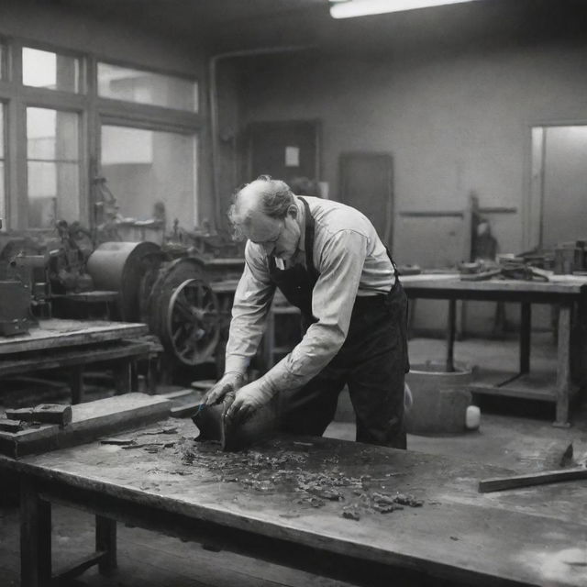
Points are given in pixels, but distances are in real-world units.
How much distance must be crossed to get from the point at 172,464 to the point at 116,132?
6.08 meters

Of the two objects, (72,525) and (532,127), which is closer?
(72,525)

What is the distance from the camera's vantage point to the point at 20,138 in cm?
669

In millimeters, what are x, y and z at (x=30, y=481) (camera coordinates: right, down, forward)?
(-782, 558, 2318)

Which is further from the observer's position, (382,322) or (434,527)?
(382,322)

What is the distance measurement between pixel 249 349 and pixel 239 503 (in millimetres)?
942

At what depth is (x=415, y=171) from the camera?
28.2ft

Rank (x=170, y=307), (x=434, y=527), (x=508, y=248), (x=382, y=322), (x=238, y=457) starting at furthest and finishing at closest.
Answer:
(x=508, y=248) → (x=170, y=307) → (x=382, y=322) → (x=238, y=457) → (x=434, y=527)

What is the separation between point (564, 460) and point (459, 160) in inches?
234

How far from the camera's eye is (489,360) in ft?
22.5

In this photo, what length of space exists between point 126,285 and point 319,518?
3675 mm

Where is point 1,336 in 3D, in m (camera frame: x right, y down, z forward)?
(-1.35, 0.20, 3.61)

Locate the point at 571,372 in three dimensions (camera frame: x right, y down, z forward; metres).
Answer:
(1.94, 0.55, 5.43)

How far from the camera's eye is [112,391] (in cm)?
507

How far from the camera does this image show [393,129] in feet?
28.6

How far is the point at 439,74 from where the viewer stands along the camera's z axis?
8.41 m

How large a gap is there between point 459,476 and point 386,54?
727cm

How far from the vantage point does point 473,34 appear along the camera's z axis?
808 cm

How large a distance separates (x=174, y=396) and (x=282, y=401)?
2.44 metres

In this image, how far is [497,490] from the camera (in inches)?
80.7

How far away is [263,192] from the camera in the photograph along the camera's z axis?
2.48m

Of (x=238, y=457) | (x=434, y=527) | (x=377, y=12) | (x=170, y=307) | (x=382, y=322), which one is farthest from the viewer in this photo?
(x=377, y=12)

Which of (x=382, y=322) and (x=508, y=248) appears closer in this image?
(x=382, y=322)
